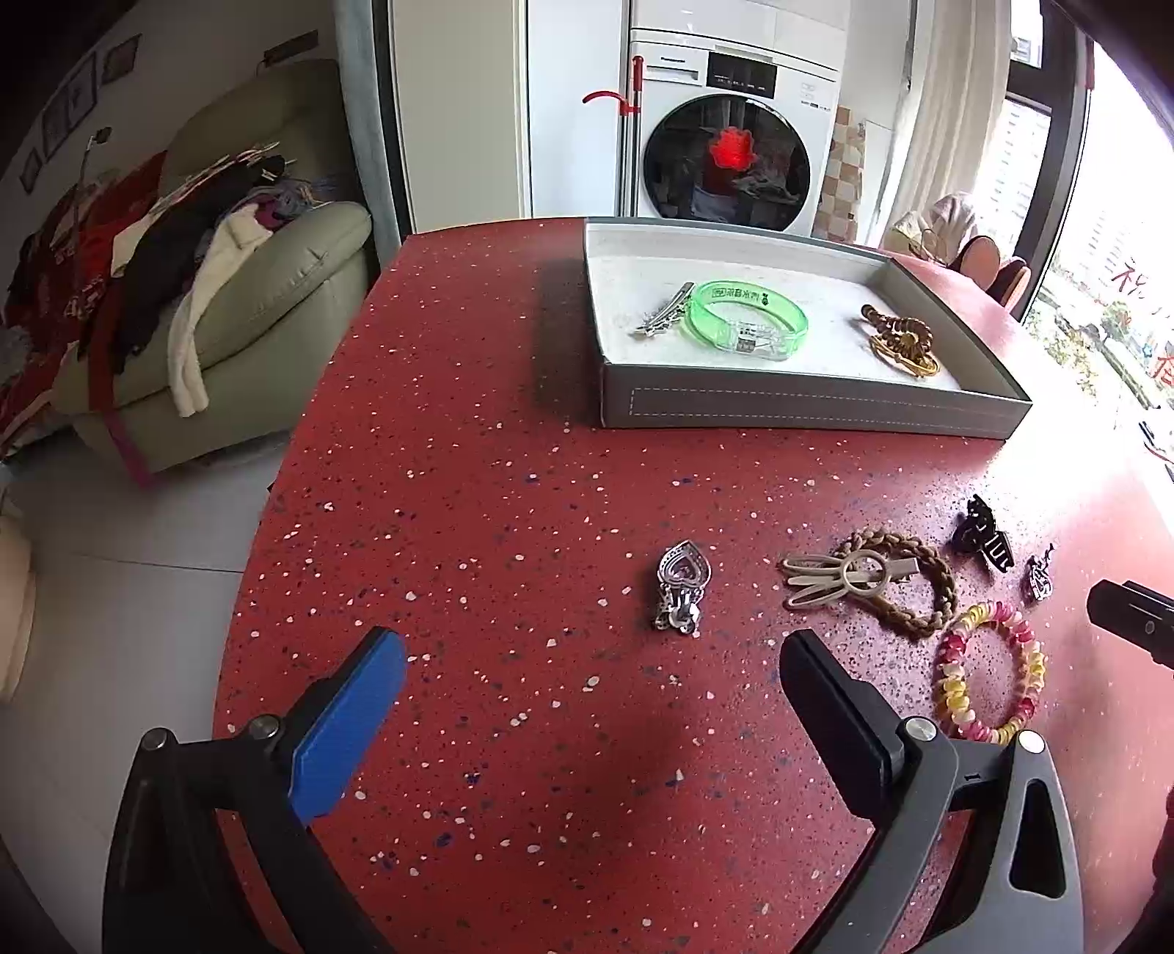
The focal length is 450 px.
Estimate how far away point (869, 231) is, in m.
1.148
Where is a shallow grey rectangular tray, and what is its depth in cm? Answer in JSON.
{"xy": [808, 408], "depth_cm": 19.4}
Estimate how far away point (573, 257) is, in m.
0.331
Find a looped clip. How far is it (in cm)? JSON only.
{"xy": [874, 580], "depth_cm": 14.5}
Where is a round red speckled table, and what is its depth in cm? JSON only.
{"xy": [478, 514], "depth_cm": 17.6}
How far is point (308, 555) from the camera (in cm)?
16.3
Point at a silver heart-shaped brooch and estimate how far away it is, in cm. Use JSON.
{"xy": [683, 584], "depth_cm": 15.0}
